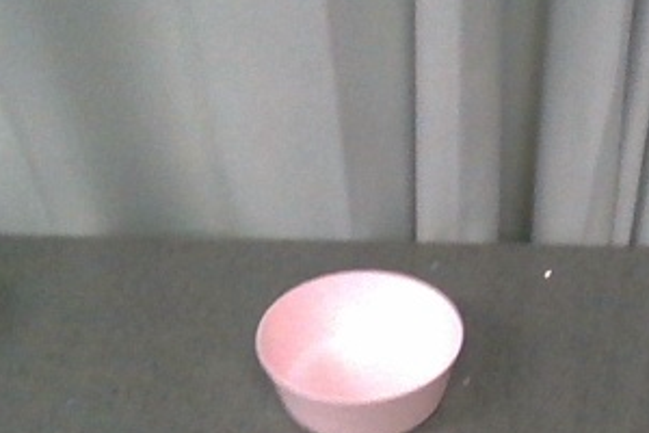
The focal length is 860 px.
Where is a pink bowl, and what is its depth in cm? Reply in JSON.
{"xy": [358, 347], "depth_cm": 56.0}
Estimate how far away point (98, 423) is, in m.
0.51
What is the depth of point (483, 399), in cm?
52.9
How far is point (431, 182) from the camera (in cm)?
64.1
